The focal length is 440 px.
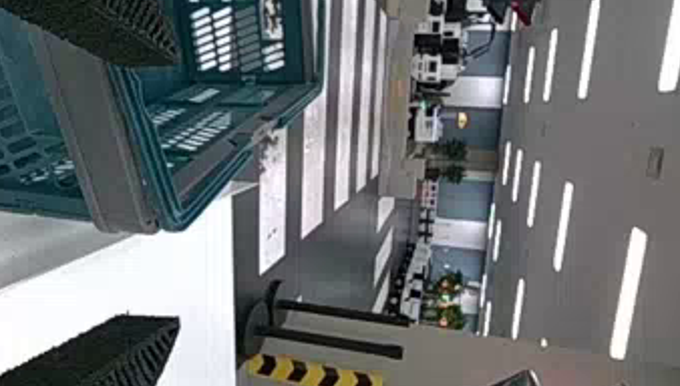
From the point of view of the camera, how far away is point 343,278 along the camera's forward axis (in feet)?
16.112

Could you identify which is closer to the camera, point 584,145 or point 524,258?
point 584,145

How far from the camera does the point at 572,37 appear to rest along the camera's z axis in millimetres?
6512

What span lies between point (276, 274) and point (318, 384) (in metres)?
0.772

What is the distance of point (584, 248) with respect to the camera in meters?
5.144

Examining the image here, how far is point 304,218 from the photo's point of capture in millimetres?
3366

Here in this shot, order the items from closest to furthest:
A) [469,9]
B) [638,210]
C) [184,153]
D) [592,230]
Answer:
[184,153], [638,210], [592,230], [469,9]

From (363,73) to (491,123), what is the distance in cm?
991.2

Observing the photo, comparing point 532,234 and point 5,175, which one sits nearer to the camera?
point 5,175

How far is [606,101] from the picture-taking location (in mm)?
4853

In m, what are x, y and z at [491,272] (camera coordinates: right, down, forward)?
(4.322, 2.264, 12.380)

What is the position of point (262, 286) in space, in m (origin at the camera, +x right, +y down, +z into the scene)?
(-0.480, 0.581, 2.714)

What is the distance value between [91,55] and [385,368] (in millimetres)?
2631

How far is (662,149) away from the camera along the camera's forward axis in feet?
11.280

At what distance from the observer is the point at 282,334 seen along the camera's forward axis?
249.0 cm

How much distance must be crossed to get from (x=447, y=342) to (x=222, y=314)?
8.357 feet

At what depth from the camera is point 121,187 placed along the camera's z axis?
0.221 metres

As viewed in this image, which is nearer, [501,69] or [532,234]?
[532,234]

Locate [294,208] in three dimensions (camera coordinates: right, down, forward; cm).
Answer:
(-32.4, 10.8, 314.2)

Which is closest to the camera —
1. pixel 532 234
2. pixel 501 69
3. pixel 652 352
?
pixel 652 352

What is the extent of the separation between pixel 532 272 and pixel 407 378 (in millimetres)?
6075

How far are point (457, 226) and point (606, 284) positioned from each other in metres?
10.285

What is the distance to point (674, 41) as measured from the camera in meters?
3.370
